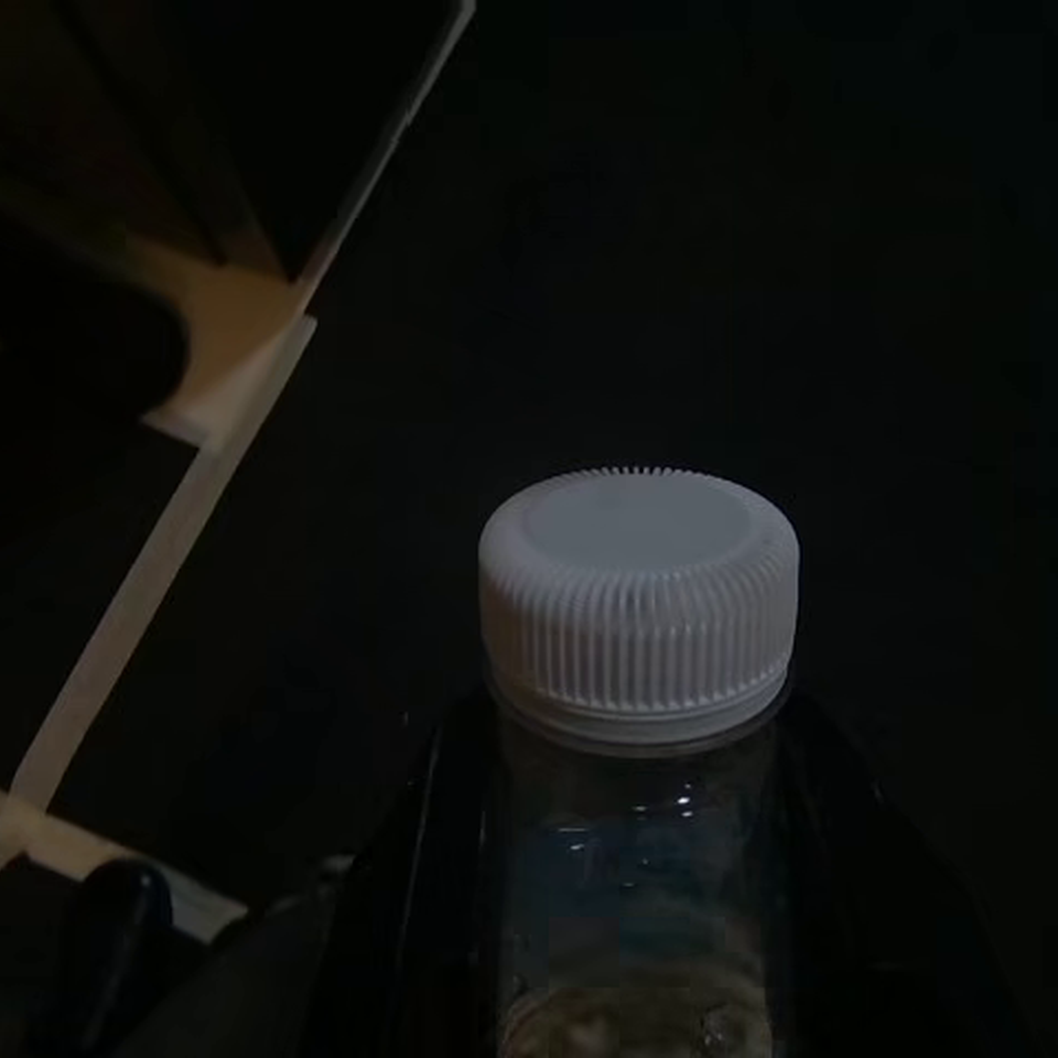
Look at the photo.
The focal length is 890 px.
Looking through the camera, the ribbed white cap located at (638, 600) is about 6.7 centimetres away.
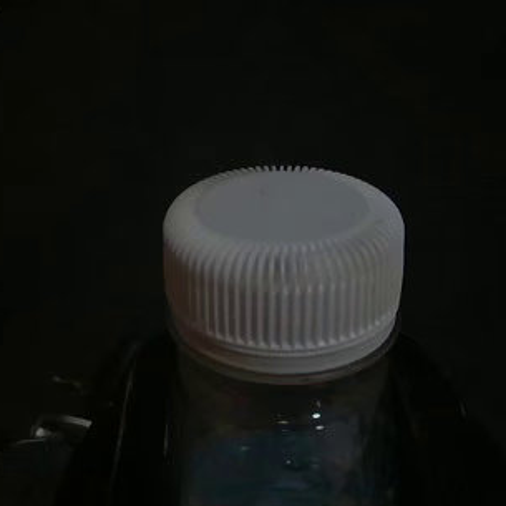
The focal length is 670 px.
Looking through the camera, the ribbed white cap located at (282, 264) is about 6.8 centimetres away.
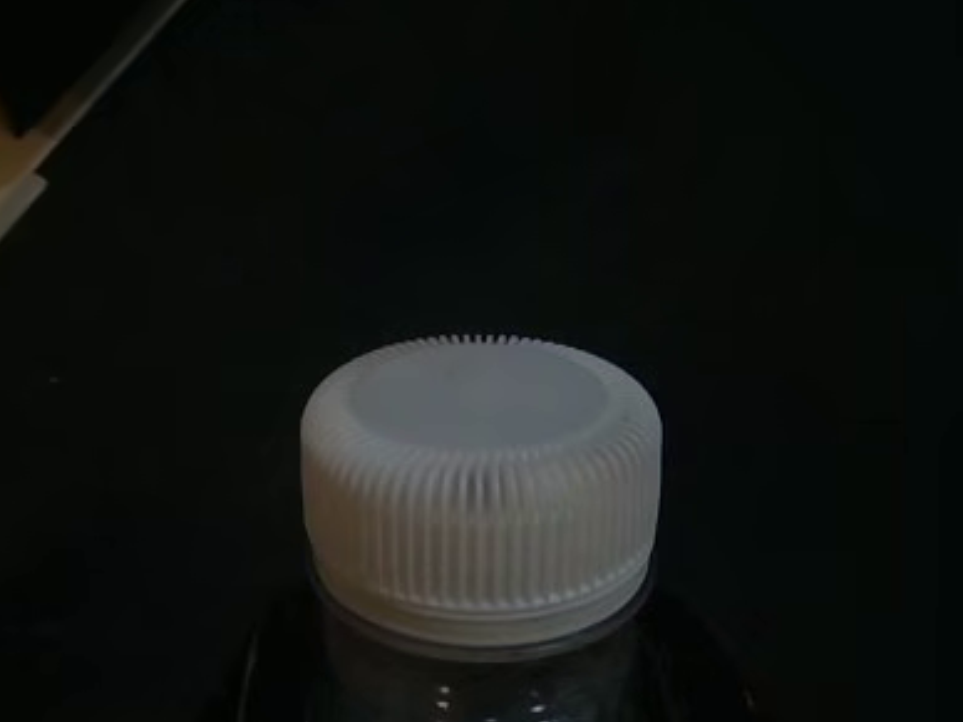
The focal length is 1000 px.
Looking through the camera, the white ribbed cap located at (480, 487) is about 6.8 centimetres away.
